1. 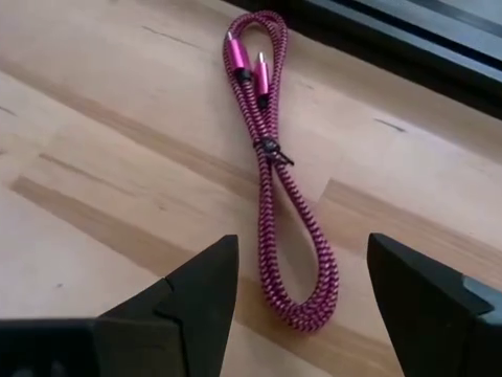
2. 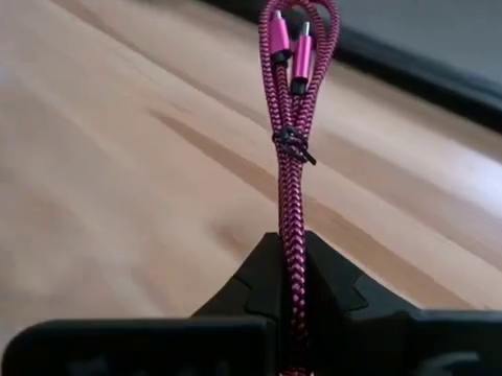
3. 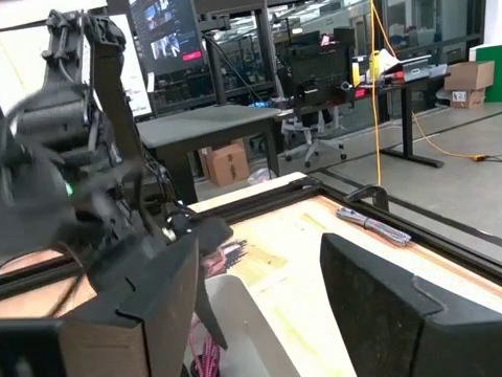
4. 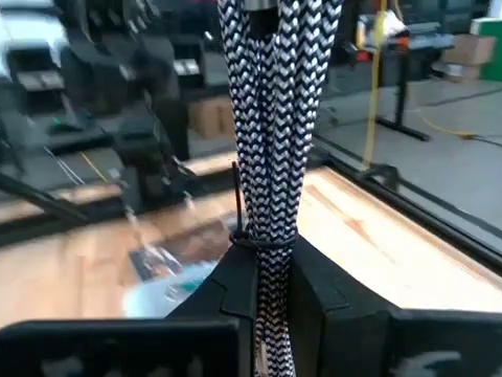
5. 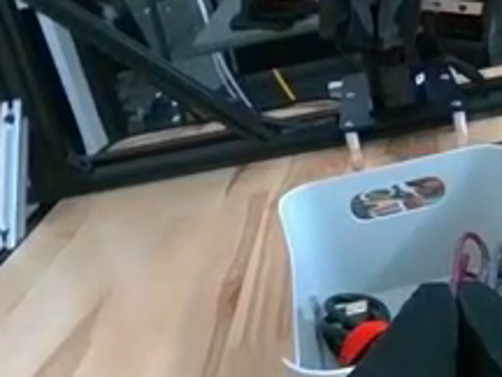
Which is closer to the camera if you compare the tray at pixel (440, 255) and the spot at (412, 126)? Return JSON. {"result": "tray at pixel (440, 255)"}
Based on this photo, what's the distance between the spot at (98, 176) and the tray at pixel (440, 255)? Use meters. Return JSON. {"result_m": 0.441}
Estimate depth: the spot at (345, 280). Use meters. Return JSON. {"result_m": 0.464}
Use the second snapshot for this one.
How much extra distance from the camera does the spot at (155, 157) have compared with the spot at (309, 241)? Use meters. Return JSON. {"result_m": 0.140}
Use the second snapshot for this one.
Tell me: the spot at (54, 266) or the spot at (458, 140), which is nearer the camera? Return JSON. {"result": "spot at (54, 266)"}
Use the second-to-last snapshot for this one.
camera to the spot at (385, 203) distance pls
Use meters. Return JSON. {"result_m": 0.601}
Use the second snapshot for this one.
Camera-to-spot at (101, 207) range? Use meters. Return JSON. {"result_m": 0.217}
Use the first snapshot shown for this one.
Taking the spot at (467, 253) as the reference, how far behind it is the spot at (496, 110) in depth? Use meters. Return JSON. {"result_m": 0.026}
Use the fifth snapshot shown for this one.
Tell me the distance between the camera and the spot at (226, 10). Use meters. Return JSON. {"result_m": 1.342}
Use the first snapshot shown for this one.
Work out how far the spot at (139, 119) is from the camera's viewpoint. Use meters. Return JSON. {"result_m": 0.154}
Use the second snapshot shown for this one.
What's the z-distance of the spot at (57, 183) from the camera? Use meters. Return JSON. {"result_m": 0.230}
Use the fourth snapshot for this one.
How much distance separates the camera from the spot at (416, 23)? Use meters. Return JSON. {"result_m": 2.737}
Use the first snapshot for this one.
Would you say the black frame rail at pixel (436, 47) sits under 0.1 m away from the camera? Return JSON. {"result": false}
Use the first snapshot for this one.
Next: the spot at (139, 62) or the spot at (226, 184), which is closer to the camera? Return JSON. {"result": "spot at (226, 184)"}
